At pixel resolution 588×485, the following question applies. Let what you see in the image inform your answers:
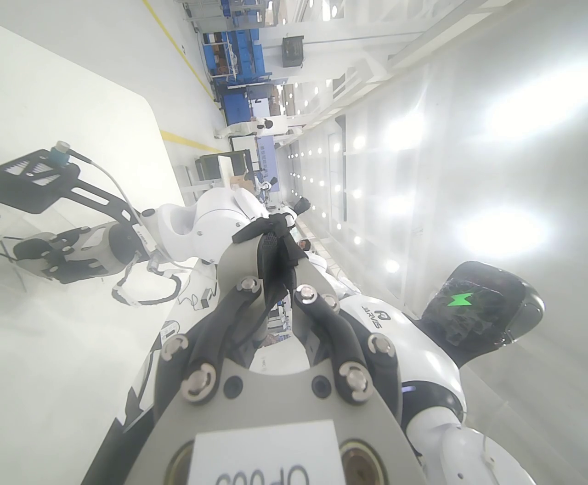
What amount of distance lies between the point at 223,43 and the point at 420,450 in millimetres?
6318

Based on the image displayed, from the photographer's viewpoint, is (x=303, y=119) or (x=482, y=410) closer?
(x=482, y=410)

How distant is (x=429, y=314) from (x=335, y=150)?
706.3 centimetres

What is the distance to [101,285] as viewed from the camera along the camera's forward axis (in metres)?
0.382

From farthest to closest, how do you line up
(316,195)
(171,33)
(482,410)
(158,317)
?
(316,195), (482,410), (171,33), (158,317)

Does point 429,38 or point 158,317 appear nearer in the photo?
point 158,317

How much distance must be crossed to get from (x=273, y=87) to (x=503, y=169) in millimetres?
5381

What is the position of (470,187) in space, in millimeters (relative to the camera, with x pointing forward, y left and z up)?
(3705, -3398, 976)

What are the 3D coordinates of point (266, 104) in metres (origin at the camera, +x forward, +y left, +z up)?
(5.948, 0.483, 3.982)

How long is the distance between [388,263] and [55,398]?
20.866 ft

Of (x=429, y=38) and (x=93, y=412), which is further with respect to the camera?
(x=429, y=38)

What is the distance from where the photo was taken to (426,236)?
458.8 cm

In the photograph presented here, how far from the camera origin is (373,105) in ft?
17.373

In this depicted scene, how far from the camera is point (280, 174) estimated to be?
6907 millimetres

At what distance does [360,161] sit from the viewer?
19.462 ft

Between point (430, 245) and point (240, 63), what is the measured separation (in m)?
5.964

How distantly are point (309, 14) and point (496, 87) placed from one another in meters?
3.932

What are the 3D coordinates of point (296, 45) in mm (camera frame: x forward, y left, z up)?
(4528, -313, 4320)

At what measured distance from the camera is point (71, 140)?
374mm

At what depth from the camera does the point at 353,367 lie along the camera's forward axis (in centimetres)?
6.4

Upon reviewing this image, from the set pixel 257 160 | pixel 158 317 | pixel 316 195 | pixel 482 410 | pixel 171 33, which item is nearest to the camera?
pixel 158 317

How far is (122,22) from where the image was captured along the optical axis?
186.5 centimetres

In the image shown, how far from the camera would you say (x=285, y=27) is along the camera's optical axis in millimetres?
4395
